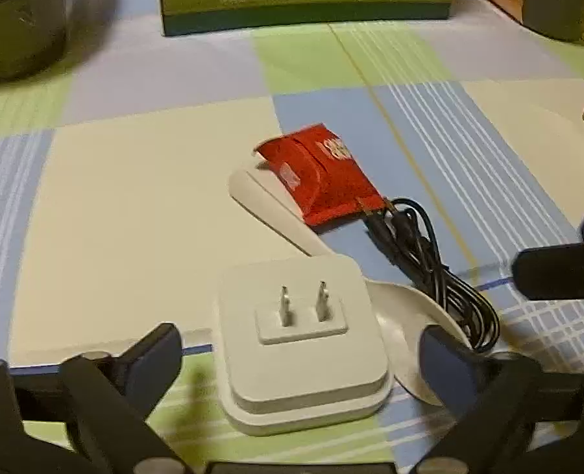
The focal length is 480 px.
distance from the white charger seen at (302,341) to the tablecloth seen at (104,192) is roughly 145 millimetres
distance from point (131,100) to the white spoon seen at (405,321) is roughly 228 millimetres
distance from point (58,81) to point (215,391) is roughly 269 millimetres
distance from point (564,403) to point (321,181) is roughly 166 millimetres
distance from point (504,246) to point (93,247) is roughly 204 millimetres
